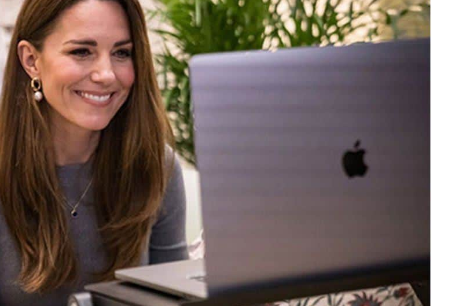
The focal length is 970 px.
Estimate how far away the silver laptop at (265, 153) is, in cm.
104.4
